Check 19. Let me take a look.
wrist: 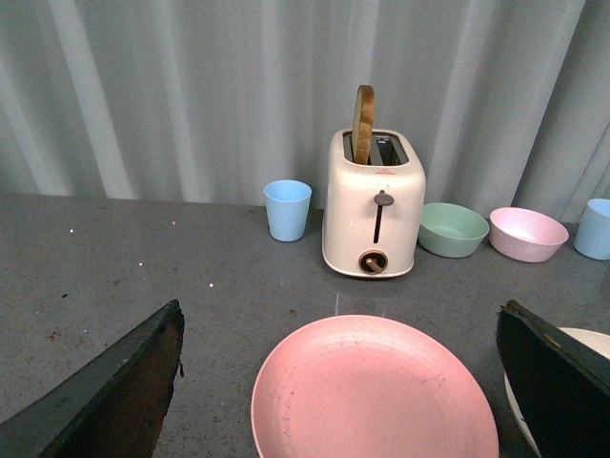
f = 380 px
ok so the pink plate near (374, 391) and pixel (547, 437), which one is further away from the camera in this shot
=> pink plate near (374, 391)
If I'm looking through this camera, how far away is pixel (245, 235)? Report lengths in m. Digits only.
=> 0.657
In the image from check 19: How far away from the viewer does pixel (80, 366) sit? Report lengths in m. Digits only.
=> 0.416
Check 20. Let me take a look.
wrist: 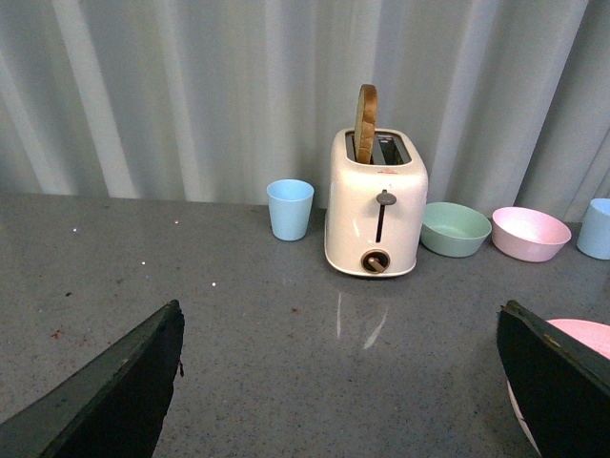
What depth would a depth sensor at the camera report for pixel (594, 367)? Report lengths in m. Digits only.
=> 0.073
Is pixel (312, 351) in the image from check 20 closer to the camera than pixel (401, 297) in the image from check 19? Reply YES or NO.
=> YES
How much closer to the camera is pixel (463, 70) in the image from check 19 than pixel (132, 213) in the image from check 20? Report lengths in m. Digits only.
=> 0.119
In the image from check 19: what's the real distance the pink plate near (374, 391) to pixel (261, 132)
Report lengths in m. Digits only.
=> 0.462
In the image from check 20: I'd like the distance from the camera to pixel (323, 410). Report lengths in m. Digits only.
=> 0.381
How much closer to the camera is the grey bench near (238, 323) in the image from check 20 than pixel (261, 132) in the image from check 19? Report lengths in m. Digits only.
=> 0.191
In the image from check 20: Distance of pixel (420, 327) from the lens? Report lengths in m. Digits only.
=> 0.484
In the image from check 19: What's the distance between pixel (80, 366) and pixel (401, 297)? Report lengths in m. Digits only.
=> 0.405
